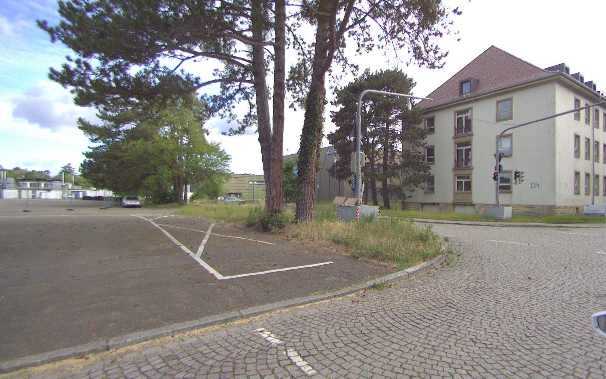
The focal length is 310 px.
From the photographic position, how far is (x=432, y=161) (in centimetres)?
3749

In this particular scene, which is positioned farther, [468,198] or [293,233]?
[468,198]

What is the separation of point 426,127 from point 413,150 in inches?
141

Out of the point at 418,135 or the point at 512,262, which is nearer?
the point at 512,262

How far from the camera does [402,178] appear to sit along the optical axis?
3465 cm

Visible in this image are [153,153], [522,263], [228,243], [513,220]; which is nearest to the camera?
[522,263]

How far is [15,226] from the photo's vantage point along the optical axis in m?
10.5

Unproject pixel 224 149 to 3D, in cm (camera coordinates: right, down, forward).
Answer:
(-1015, -508, 3891)

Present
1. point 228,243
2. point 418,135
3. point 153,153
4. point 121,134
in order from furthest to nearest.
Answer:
point 121,134
point 153,153
point 418,135
point 228,243

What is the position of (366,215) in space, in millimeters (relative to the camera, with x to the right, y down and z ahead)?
(2527, 939, 12827)

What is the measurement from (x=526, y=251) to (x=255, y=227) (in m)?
8.86

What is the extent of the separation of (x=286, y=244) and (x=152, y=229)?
17.0 ft

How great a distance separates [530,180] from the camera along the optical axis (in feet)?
94.9

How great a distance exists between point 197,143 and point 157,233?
31.3 metres

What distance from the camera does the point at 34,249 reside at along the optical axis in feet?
24.2

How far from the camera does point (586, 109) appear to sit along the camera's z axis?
1280 inches

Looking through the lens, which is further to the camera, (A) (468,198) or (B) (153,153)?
(B) (153,153)

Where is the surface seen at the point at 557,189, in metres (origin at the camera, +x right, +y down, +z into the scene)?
(22.96, -0.16, 28.25)

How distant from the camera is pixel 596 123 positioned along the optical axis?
113ft

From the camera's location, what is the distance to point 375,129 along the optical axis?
33665 mm

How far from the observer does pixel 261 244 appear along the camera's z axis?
340 inches

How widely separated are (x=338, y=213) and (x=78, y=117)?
132ft

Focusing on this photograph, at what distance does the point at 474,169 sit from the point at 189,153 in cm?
3523
